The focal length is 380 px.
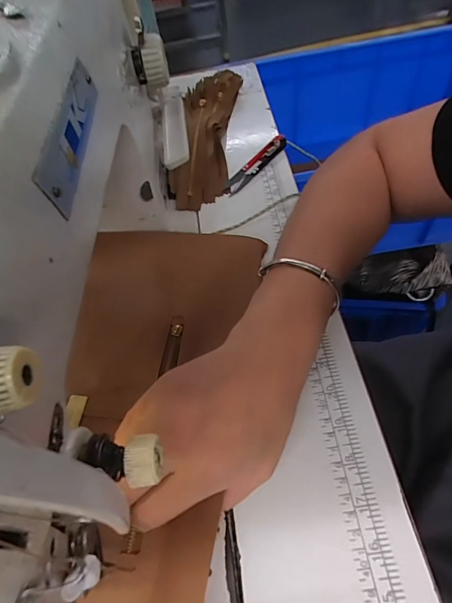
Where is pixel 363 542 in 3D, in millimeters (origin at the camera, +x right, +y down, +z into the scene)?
(85, 149, 237)

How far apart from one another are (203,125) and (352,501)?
0.402 metres

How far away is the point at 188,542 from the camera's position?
0.223 meters

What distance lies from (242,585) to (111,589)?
80mm

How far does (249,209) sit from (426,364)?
285 millimetres

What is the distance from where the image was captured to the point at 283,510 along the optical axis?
0.252m

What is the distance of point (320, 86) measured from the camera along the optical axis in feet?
2.452

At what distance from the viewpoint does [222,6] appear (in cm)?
173.9

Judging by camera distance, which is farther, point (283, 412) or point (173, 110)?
point (173, 110)

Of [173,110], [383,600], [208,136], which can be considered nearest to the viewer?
[383,600]

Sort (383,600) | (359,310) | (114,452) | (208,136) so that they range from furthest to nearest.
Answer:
(359,310)
(208,136)
(383,600)
(114,452)

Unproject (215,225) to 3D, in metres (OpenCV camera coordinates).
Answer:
(-0.011, -0.079, 0.397)

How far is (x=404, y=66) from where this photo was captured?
718 millimetres

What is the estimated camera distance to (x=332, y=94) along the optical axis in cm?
78.1

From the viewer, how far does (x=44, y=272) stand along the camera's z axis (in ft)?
0.475

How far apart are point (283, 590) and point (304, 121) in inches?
33.81

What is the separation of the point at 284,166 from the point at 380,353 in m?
0.251

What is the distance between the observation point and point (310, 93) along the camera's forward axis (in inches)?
30.06

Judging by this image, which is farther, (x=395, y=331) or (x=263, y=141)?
(x=395, y=331)

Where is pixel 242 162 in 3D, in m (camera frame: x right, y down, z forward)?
(0.027, -0.233, 0.646)

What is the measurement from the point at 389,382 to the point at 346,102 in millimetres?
633

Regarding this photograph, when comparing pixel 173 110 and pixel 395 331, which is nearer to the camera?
pixel 173 110

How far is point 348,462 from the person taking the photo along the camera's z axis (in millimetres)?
263
